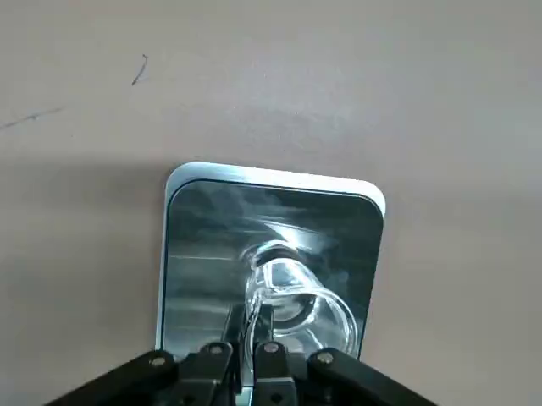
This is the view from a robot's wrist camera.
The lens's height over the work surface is 22.8 cm.
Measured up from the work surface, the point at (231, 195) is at 2.7 cm.
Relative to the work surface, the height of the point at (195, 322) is 2.3 cm.
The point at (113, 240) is 0.0 cm above the work surface.
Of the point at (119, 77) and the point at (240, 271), the point at (119, 77) is lower.
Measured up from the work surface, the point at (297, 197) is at 2.8 cm.
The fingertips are 8.4 cm off the work surface.
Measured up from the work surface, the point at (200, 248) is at 2.5 cm.
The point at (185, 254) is 2.5 cm above the work surface.
